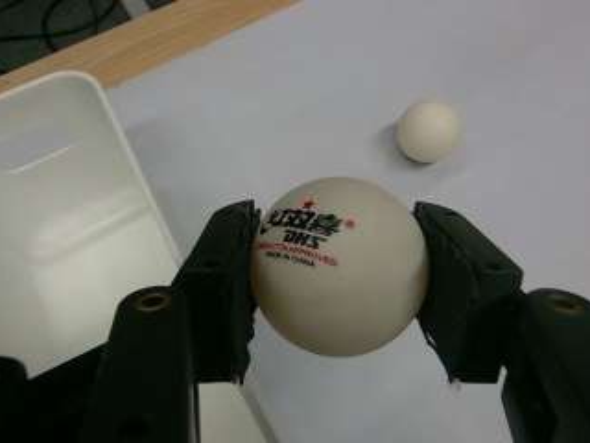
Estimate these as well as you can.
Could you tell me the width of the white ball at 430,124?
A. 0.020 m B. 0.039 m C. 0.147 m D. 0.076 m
B.
